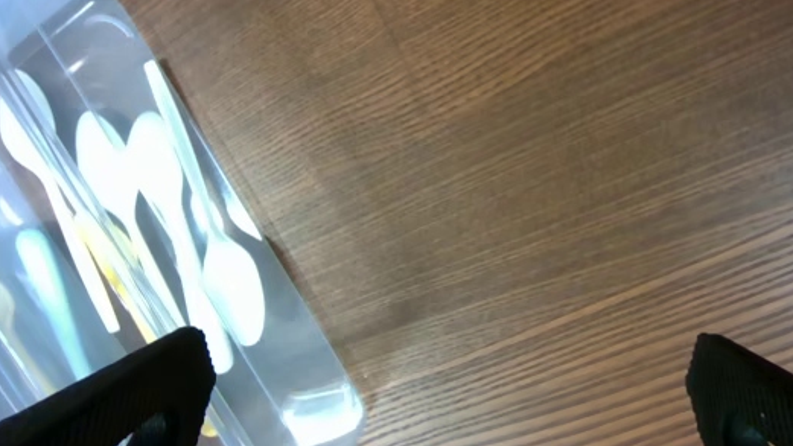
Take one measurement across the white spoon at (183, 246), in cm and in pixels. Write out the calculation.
True size ≈ 16.0 cm
Opposite edges: (137, 117), (227, 369)
Size in the image = sqrt((227 - 137)^2 + (369 - 117)^2) = 268 px
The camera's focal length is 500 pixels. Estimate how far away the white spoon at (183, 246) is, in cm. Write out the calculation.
Distance = focal length * true size / size in the image = 500 * 16.0 / 268 = 29.9 cm
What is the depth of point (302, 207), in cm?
27.6
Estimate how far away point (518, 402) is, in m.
0.273
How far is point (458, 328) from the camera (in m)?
0.272
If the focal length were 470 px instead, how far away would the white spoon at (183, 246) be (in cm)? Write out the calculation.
Distance = focal length * true size / size in the image = 470 * 16.0 / 268 = 28.1 cm
